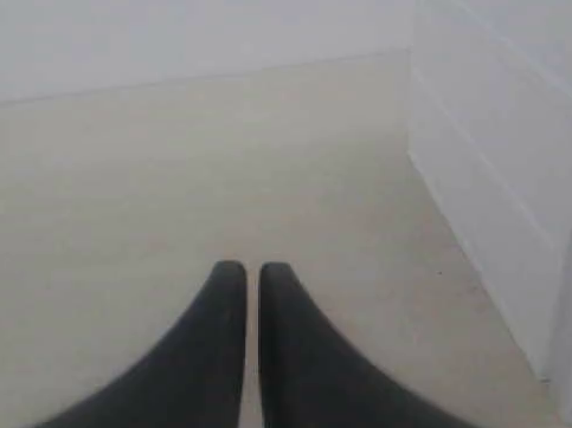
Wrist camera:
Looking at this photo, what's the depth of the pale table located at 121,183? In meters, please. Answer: 0.500
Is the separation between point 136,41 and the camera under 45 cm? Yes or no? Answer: No
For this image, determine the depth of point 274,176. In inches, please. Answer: 19.4
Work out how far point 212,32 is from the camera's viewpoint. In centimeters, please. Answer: 64.2
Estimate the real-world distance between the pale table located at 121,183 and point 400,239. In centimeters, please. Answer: 24.3
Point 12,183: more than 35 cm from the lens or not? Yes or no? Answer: Yes
